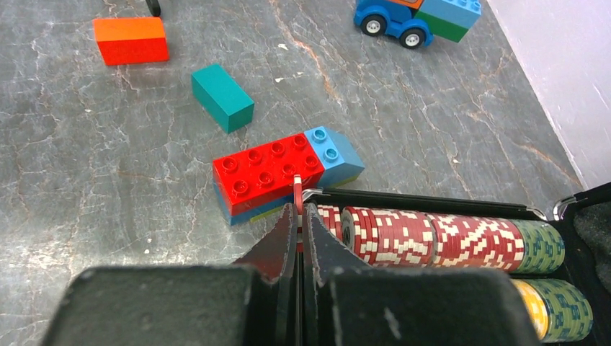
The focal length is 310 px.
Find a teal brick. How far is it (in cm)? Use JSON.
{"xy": [225, 101], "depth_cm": 23.8}
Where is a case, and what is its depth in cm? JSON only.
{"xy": [576, 272], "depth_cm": 21.7}
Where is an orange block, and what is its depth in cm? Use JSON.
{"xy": [130, 37], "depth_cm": 24.5}
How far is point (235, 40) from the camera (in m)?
0.307
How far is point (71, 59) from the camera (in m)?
0.253
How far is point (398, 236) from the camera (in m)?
0.192
